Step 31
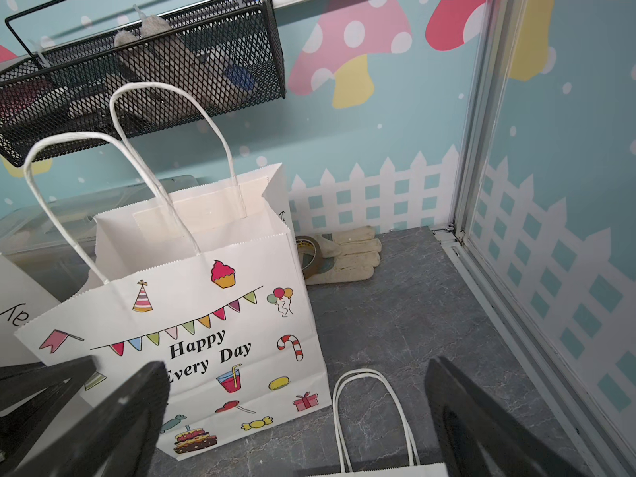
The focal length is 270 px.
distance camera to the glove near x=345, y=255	566 mm
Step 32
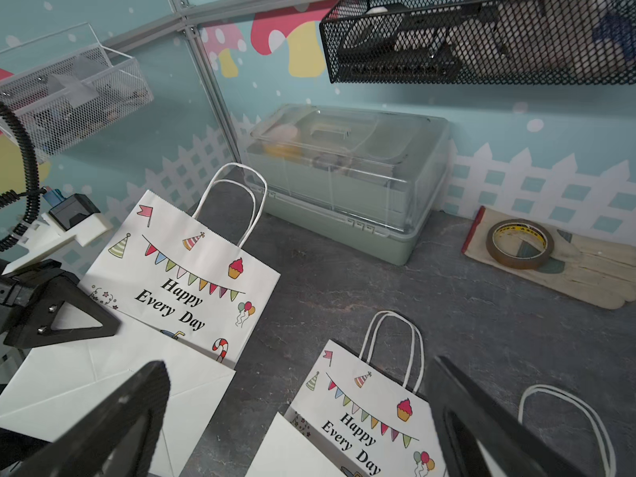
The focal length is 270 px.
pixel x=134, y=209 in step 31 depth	280 mm
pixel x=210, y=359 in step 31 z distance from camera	242 mm
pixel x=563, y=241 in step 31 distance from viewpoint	365 mm
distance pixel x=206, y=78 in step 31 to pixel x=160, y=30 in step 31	55 mm
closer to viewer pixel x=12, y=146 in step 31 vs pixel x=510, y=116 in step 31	pixel x=12, y=146 in step 31
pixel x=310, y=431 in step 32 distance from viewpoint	413 mm
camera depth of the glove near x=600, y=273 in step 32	501 mm
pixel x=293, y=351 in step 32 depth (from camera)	491 mm
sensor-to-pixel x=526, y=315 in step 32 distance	482 mm
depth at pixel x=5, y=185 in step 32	493 mm
